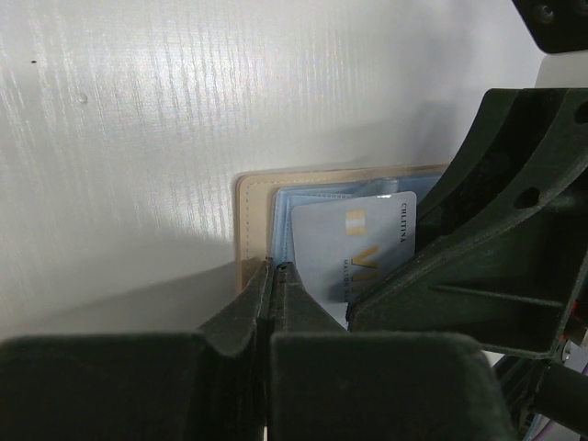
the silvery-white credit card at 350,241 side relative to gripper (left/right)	Right
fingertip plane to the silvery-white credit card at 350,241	0.009 meters
